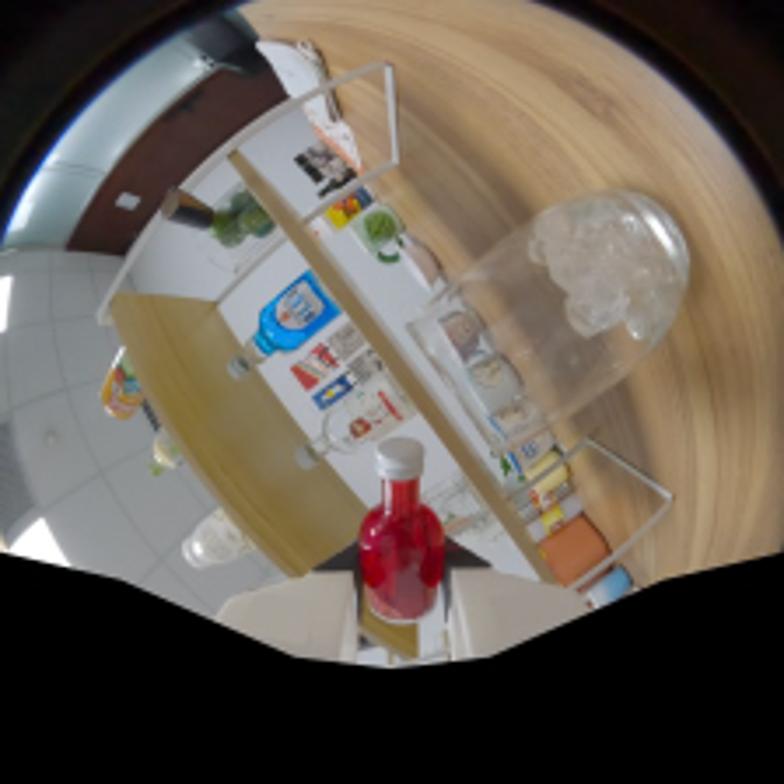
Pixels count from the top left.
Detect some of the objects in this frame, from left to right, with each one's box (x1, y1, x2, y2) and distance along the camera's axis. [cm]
1. green plant: [210, 210, 248, 248]; 16.7 cm
2. blue bottle: [228, 270, 340, 378]; 18.3 cm
3. green plant: [238, 203, 273, 234]; 17.0 cm
4. clear glass bottle: [294, 371, 416, 469]; 19.6 cm
5. green plant: [364, 210, 399, 245]; 55.2 cm
6. glass with ice: [410, 192, 690, 448]; 7.7 cm
7. orange box: [539, 514, 612, 588]; 57.8 cm

